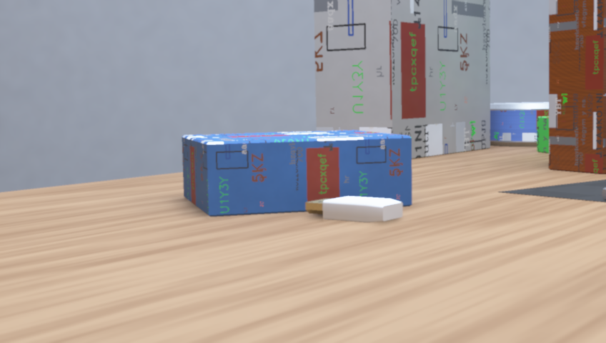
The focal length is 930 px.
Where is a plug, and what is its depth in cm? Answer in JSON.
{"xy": [356, 209], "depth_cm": 33.1}
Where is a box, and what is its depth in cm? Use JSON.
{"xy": [293, 169], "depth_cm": 36.1}
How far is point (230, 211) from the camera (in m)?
0.355
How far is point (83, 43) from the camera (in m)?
2.961
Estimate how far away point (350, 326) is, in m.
0.183
